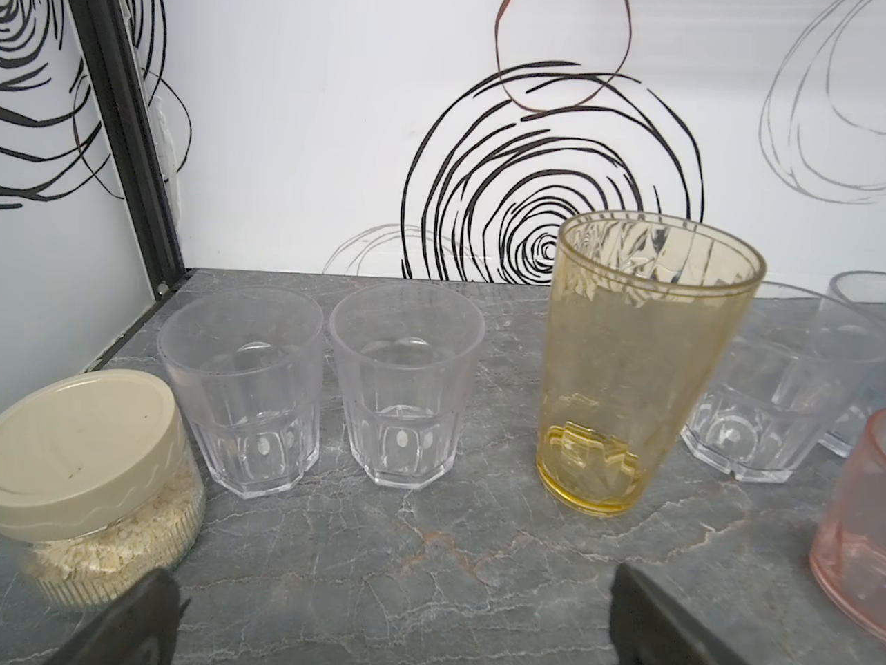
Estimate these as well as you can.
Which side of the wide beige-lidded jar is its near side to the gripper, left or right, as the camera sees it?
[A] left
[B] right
[B]
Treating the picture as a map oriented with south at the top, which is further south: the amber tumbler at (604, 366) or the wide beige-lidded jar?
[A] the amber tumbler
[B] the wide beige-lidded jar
[A]
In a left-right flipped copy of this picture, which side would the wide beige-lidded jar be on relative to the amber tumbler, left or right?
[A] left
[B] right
[B]
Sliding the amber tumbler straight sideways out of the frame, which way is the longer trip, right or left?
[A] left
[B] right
[A]
